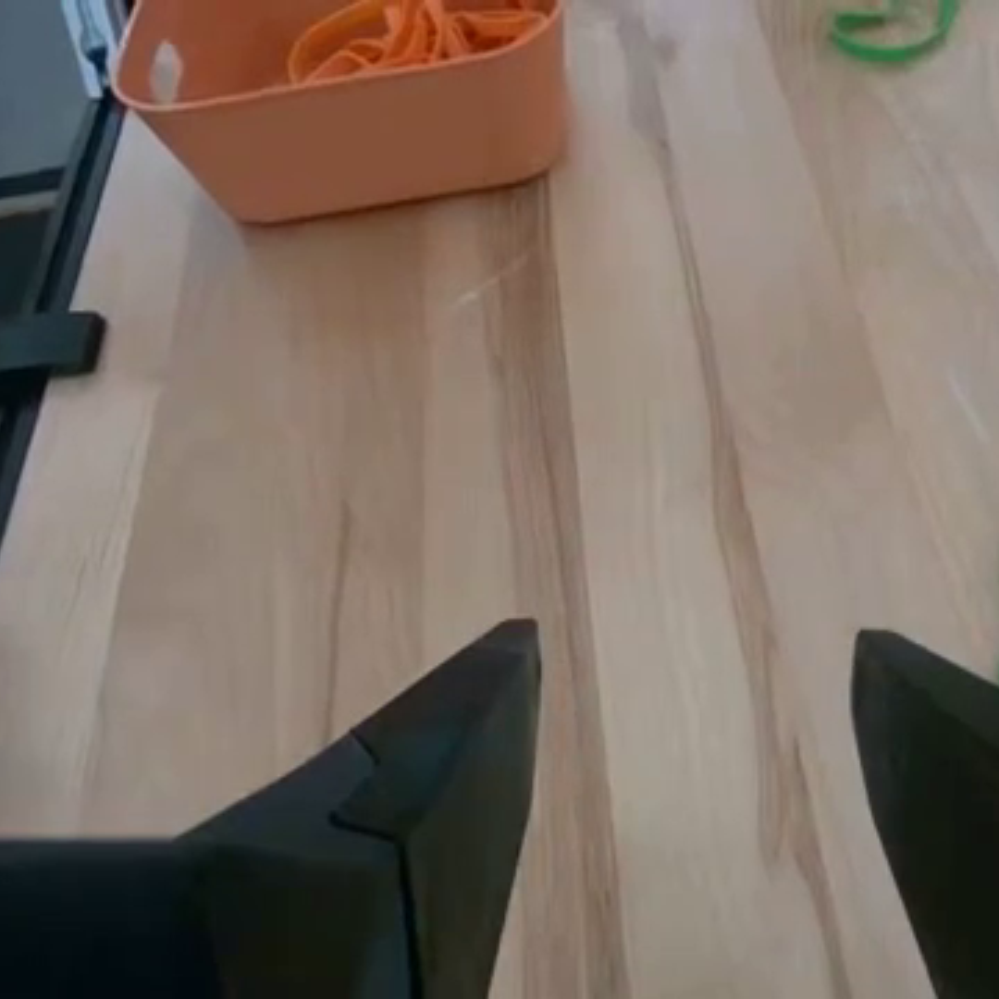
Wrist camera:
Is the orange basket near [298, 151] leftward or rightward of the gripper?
left
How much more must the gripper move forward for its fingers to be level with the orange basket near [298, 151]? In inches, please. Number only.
9.1
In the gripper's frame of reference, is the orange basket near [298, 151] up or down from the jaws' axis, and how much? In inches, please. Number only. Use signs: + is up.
2.4
